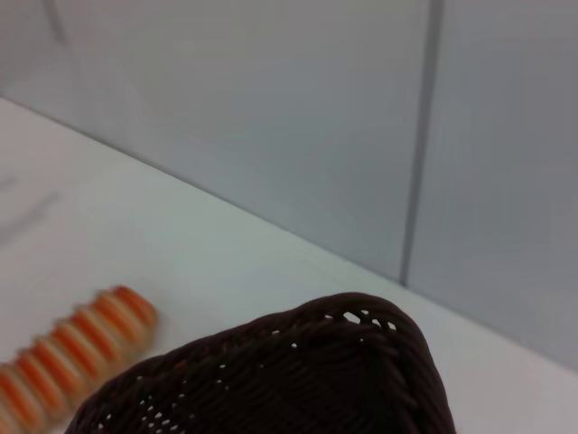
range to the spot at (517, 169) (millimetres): 337
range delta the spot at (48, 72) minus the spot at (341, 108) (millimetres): 236
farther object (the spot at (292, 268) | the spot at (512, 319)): spot at (292, 268)
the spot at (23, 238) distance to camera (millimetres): 518
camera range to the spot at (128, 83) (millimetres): 543
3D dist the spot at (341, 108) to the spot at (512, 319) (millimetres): 206
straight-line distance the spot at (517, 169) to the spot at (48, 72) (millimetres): 525
